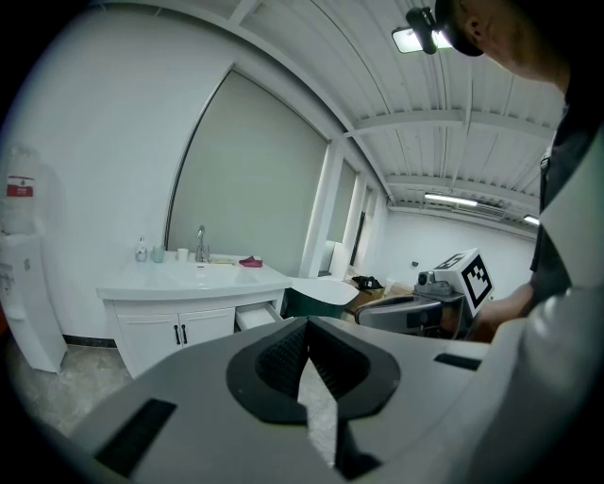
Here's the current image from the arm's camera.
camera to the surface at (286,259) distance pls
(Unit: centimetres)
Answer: Estimated at 178.7 centimetres.
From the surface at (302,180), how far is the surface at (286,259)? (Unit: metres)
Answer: I get 1.028 metres.
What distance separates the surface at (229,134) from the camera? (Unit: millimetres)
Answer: The depth is 990 millimetres.
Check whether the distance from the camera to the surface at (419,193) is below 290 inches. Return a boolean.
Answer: true
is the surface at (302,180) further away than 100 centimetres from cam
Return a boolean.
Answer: true
